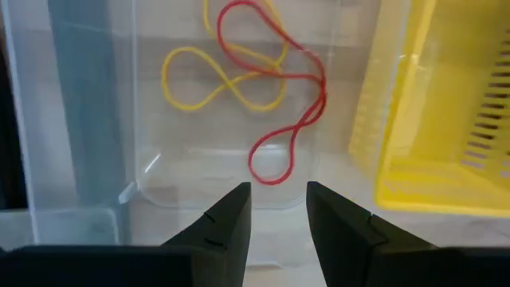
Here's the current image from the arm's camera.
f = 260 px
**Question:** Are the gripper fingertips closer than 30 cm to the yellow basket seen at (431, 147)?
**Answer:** yes

